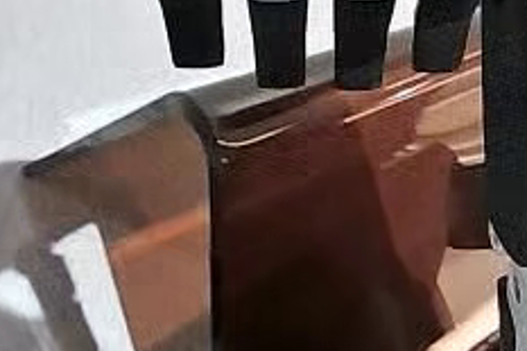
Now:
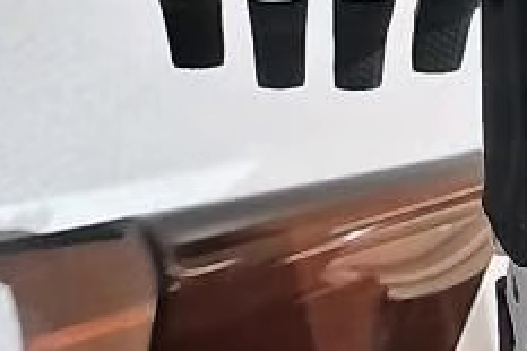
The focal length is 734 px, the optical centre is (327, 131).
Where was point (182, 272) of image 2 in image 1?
[231, 143]
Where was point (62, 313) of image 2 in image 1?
[137, 213]
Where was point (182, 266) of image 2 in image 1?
[231, 137]
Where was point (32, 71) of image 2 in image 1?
out of view
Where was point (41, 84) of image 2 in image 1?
out of view
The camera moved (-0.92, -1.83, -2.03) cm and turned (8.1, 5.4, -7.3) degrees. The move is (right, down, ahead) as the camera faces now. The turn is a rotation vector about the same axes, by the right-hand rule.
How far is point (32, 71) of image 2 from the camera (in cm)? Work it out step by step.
Match in image 1: out of view, so can't triangulate
Depth by eye ≈ 65.7 cm
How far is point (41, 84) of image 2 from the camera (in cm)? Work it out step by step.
Match in image 1: out of view, so can't triangulate
Depth by eye ≈ 65.8 cm
